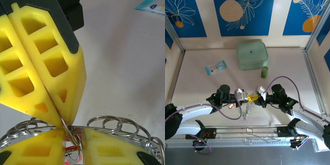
Find the depth of pixel (x=146, y=154). Round it. It's 6 cm away.
Please tell me whether pixel (x=72, y=85) or pixel (x=133, y=47) is farther from the camera. Pixel (x=133, y=47) is more distant.
How far off is pixel (x=162, y=66) from whoever took this picture? Round it. It's roughly 32 cm from the lens.
I'd like the distance from the camera to pixel (x=122, y=31). Round it. Around 40 cm.
Judge whether pixel (x=65, y=55) lies more than 10 cm away from the camera. No.
Taking 4.5 cm as the threshold, is pixel (x=65, y=79) beyond it from the camera? Yes.
What is the true 3D distance from pixel (x=65, y=55) to pixel (x=146, y=154)? Round it. About 6 cm apart.
